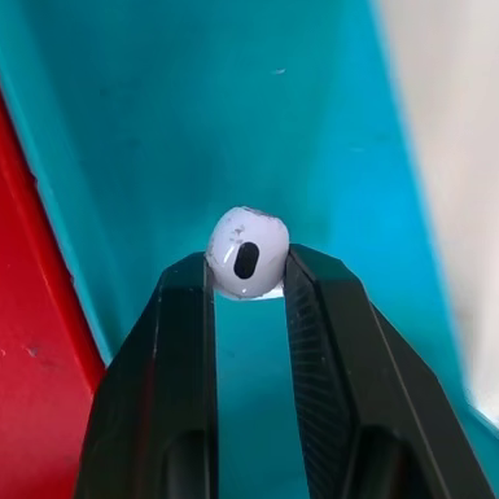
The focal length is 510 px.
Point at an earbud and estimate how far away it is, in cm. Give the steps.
Location: (248, 245)
Opposite edges: (238, 297), (255, 210)
Apparent size = √((255 - 238)² + (297 - 210)²) = 89 px
Physical size ≈ 1.7 cm
Depth = focal length · physical size / apparent size = 510 · 1.7 / 89 = 9.7 cm
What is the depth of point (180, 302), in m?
0.074
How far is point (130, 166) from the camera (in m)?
0.114
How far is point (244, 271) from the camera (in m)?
0.094
